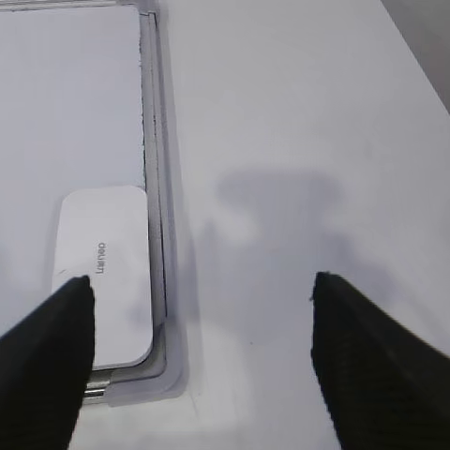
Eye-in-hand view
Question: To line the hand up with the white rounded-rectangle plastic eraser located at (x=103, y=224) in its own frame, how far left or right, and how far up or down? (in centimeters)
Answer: Left by 6.5 centimetres; down by 6.9 centimetres

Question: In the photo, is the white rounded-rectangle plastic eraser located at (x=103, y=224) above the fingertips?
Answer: Yes

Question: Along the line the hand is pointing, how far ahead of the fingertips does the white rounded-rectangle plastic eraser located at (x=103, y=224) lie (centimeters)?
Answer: Approximately 18.7 centimetres

